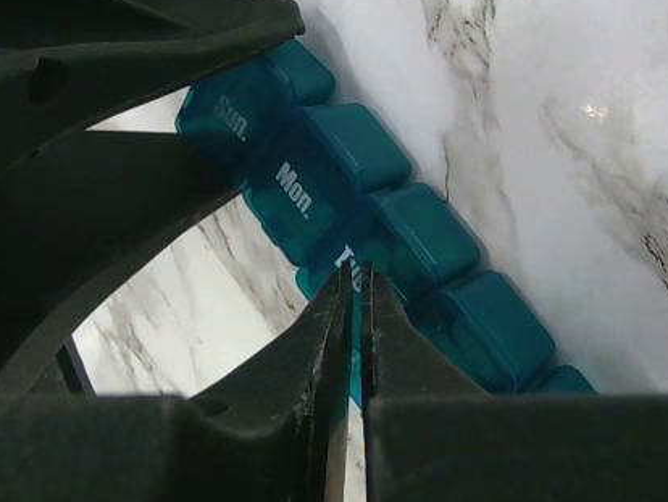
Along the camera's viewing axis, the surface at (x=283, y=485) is 5.4 centimetres out.
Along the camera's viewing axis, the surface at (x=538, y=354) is 14.6 centimetres out.
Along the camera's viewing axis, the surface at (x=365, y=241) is 15.5 centimetres out.
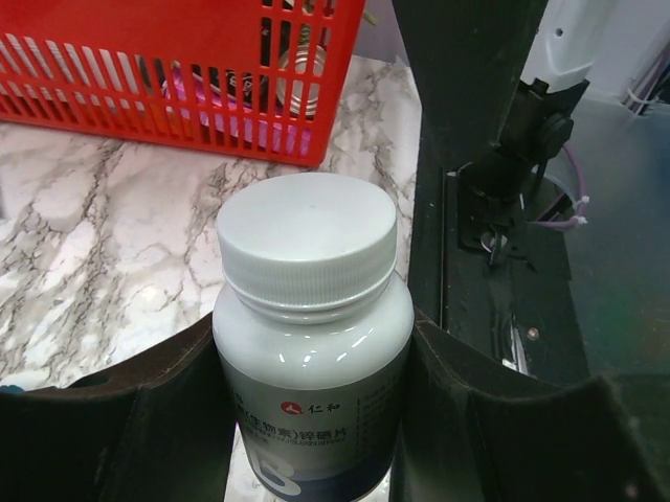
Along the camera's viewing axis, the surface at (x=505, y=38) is 7.9 centimetres out.
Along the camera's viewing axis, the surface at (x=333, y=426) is 9.4 centimetres out.
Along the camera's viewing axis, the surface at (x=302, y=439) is 9.5 centimetres out.
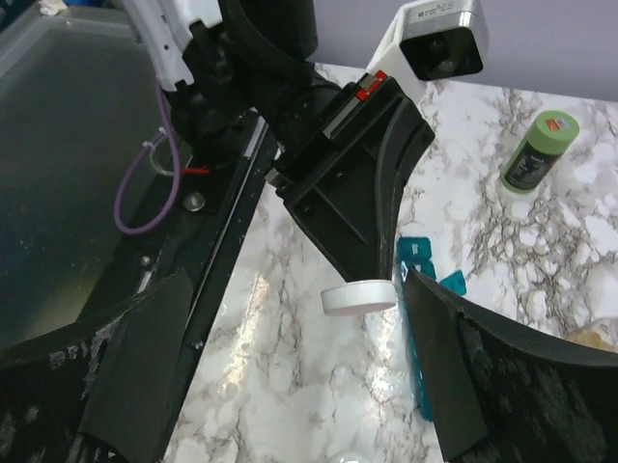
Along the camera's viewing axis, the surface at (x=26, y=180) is 55.5 centimetres out.
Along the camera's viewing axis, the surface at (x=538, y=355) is 6.8 centimetres out.
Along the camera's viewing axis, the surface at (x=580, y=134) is 57.5 centimetres out.
